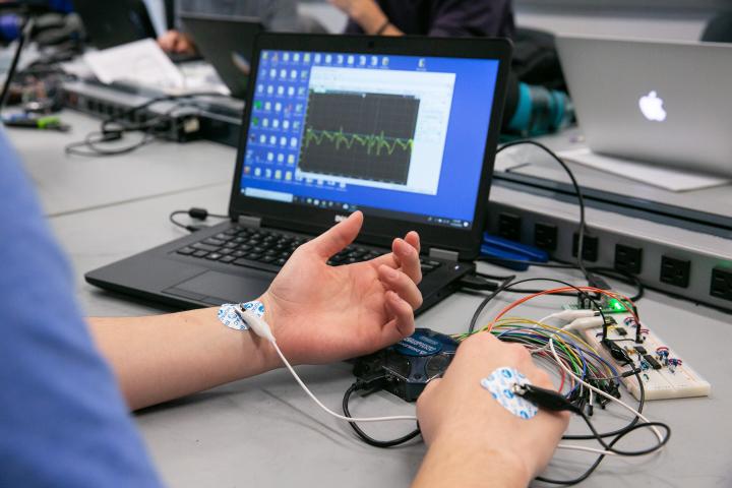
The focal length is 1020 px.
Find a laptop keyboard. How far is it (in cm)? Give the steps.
Pixel: (271, 250)
Edges: (180, 248), (440, 262)
Span in the image = sqrt((440 - 180)**2 + (262 - 248)**2) = 260 px
True span ~ 27.5 cm
Depth = focal length * true span / span in the image = 1020 * 27.5 / 260 = 107.9 cm
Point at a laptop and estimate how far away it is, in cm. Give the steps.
Pixel: (345, 165)
Edges: (113, 290), (506, 73)
Span in the image = sqrt((506 - 113)**2 + (290 - 73)**2) = 449 px
True span ~ 47.0 cm
Depth = focal length * true span / span in the image = 1020 * 47.0 / 449 = 106.8 cm
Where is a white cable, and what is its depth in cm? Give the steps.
Pixel: (271, 340)
Edges: (239, 311), (414, 421)
Span in the image = sqrt((414 - 239)**2 + (421 - 311)**2) = 207 px
True span ~ 17.7 cm
Depth = focal length * true span / span in the image = 1020 * 17.7 / 207 = 87.2 cm
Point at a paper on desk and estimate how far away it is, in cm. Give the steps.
Pixel: (644, 172)
Edges: (558, 154), (725, 184)
Span in the image = sqrt((725 - 558)**2 + (184 - 154)**2) = 170 px
True span ~ 20.8 cm
Depth = focal length * true span / span in the image = 1020 * 20.8 / 170 = 124.8 cm
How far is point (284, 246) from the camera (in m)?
1.078
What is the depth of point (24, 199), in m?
0.558
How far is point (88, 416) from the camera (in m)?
0.558
